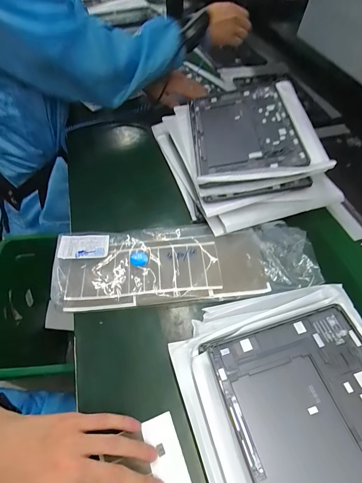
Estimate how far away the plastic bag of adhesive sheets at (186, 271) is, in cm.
43.1
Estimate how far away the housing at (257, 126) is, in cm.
52.8
